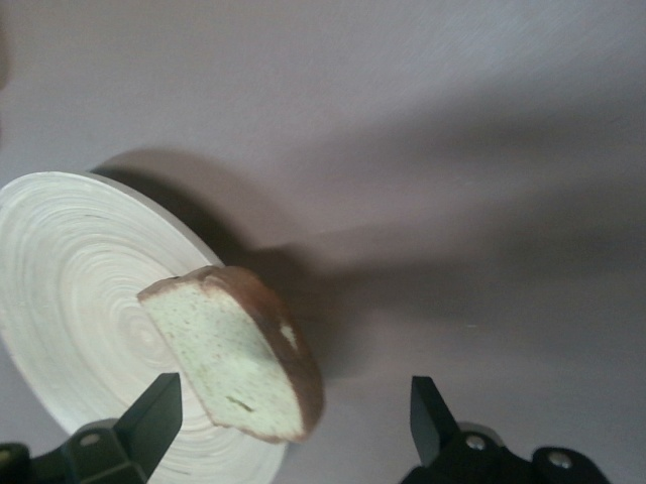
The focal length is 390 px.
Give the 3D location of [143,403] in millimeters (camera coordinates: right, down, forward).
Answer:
(-58, 52, 125)

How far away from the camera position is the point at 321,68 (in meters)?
0.21

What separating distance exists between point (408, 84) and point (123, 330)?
12.28 inches

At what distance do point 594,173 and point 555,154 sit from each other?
0.060ft

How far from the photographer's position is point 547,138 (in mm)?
177

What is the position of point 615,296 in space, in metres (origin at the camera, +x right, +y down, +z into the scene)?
(0.141, 0.026, 0.188)

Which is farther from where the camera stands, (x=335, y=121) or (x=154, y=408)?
(x=335, y=121)

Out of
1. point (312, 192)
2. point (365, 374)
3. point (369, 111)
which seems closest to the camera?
point (369, 111)

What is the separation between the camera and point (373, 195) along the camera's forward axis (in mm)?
218

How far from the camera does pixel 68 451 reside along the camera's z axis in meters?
0.10

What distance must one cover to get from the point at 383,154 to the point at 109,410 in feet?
1.22

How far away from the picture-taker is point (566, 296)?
0.646 ft

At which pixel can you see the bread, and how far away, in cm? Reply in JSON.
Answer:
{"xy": [237, 367], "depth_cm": 22.4}

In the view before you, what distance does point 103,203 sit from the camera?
0.880ft

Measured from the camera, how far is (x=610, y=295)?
0.19 meters

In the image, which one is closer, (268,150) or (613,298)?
(613,298)

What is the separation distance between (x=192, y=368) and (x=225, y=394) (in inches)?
1.09

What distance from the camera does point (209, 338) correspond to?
8.87 inches

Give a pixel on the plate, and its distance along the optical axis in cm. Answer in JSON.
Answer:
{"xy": [71, 304], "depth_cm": 35.9}
